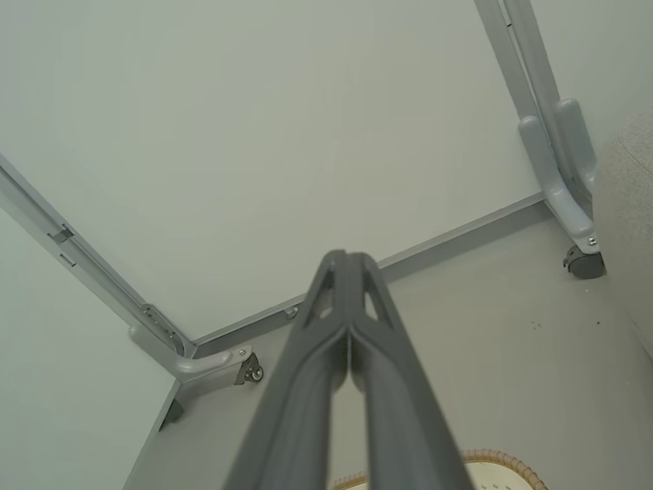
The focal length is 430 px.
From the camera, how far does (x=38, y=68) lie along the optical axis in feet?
2.579

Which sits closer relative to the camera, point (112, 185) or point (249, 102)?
point (249, 102)

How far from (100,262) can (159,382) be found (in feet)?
1.025

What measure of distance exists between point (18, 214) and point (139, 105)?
0.325 meters

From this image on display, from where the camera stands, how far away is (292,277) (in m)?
1.007

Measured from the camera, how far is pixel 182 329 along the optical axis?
3.712ft

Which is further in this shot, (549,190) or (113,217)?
(113,217)

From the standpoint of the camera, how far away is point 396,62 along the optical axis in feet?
2.404

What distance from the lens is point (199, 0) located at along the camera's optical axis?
0.703 m

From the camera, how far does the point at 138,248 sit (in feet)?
3.288

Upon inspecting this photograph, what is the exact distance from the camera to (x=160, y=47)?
75.1cm

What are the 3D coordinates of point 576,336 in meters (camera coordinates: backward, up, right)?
(-0.644, -0.139, 0.381)

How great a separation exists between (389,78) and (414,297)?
0.451 m

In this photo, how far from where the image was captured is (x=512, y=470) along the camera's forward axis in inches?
16.34

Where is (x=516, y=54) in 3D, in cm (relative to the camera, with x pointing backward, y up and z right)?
(-70.5, 32.5, 32.4)

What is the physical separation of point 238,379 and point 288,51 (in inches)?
27.24

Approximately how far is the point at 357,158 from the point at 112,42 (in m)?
0.494

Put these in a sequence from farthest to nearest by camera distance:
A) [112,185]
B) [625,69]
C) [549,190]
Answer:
[112,185] → [549,190] → [625,69]

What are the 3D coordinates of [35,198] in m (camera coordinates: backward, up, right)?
(-0.927, 0.102, -0.635)

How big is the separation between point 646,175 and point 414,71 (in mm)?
465

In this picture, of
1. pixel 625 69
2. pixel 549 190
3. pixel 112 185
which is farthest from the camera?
pixel 112 185

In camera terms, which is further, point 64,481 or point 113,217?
point 113,217

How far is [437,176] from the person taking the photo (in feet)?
2.753
